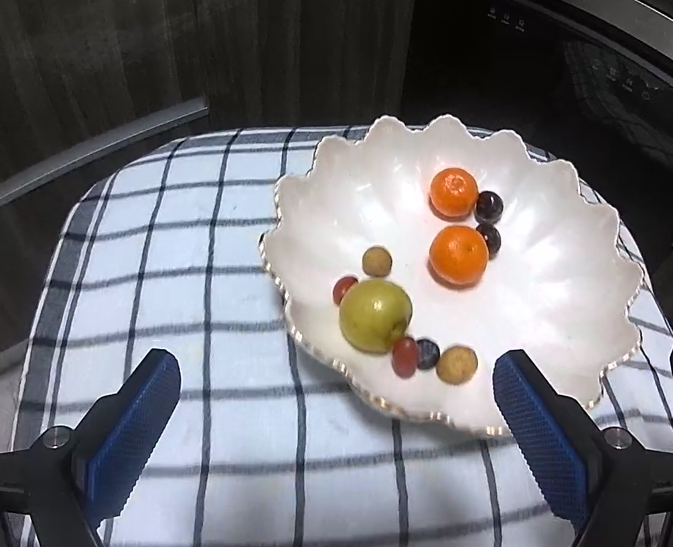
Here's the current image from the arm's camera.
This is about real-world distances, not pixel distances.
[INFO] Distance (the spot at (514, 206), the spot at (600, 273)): 11 cm
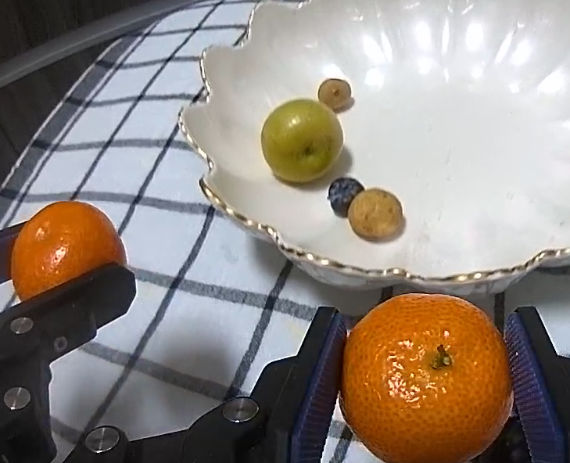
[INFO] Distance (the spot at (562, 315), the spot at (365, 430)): 15 cm
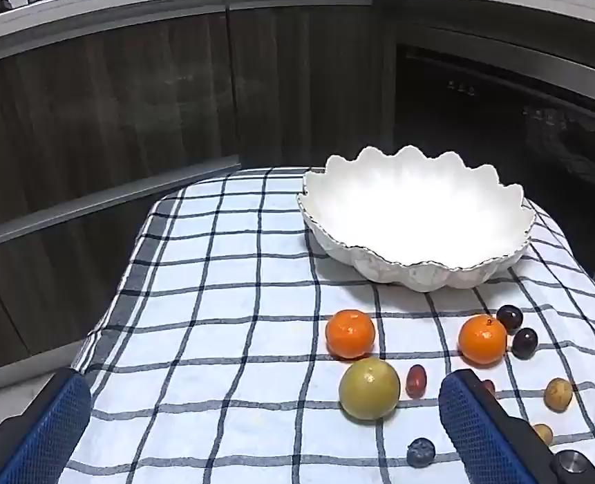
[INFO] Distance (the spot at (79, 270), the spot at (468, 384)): 87 cm
